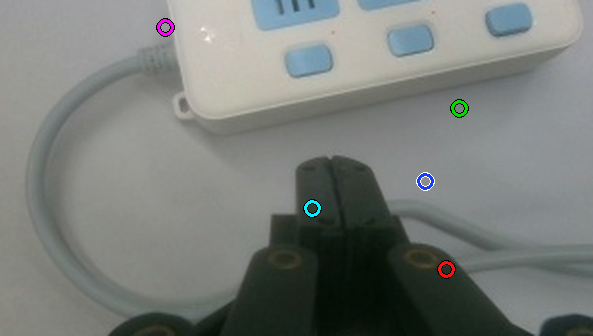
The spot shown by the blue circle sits 189 millimetres from the camera.
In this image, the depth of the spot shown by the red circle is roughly 70 millimetres.
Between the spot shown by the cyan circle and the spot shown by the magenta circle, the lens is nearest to the spot shown by the cyan circle.
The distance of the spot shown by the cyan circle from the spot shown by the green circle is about 134 millimetres.
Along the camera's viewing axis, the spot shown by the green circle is 194 millimetres out.
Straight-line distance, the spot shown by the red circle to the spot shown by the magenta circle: 171 millimetres.
